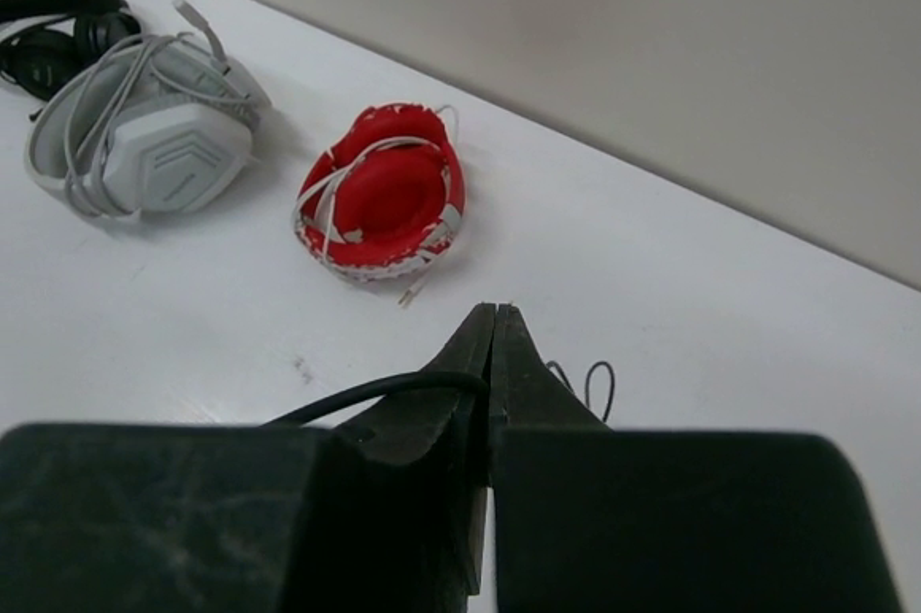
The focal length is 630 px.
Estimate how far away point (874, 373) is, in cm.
47.2
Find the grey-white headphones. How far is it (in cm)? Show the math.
Position in the image: (148, 132)
Edge pixels: (67, 202), (236, 61)
Size in the image = √((236 - 67)² + (202 - 61)²) = 220 px
Physical size ≈ 17.6 cm
Depth = focal length · physical size / size in the image = 630 · 17.6 / 220 = 50.4 cm
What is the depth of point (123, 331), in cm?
48.8
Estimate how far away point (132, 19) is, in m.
0.627
